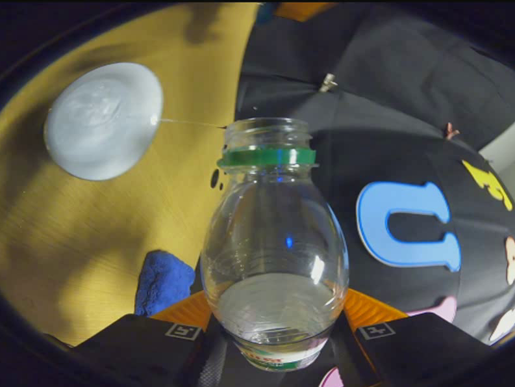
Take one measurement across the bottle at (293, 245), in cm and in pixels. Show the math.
True span ≈ 5.9 cm
Endpoints: (204, 245), (345, 245)
Apparent span = 345 - 204 = 141 px
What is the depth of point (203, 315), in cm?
8.8
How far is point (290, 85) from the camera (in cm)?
50.0
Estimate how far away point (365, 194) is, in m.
0.465
